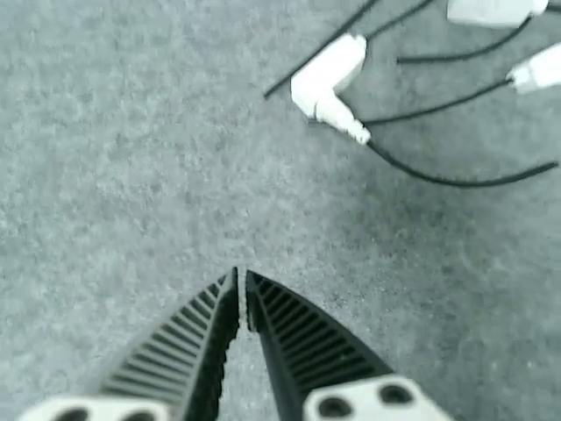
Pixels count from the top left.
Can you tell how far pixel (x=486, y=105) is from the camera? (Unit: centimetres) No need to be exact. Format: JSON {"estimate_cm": 24}
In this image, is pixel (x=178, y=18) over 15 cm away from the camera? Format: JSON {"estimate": true}
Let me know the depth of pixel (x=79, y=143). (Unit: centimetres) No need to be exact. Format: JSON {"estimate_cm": 27}
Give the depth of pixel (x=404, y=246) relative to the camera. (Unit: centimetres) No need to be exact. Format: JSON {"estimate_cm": 24}
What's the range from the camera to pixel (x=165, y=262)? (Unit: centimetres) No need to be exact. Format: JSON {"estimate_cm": 26}
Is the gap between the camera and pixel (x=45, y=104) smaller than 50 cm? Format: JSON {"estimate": true}
